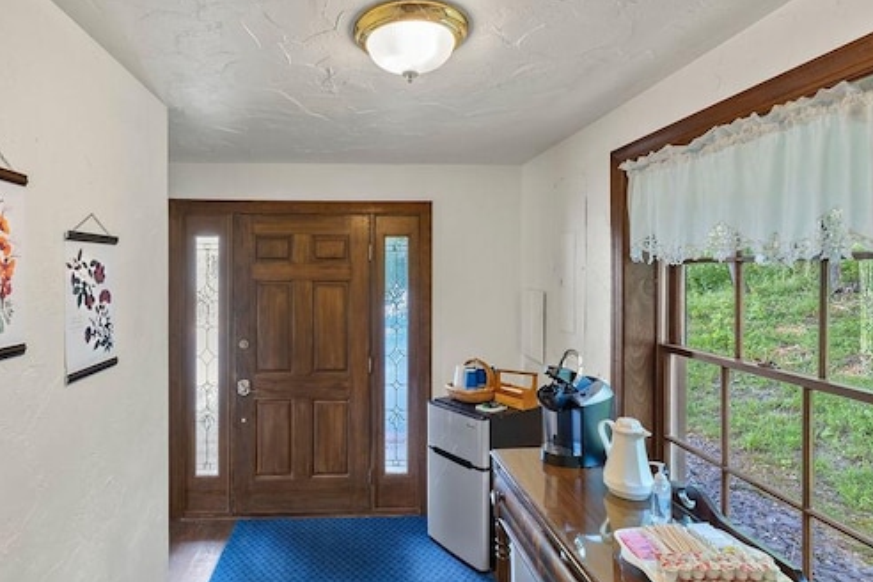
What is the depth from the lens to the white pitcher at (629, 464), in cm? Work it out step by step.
Edge pixels: (624, 416), (629, 500)
Physical size across the line of sight ≈ 26.4 cm
Apparent size = √((629 - 624)² + (500 - 416)²) = 84 px
Focal length ≈ 530 px
Depth = focal length · physical size / apparent size = 530 · 26.4 / 84 = 166.6 cm
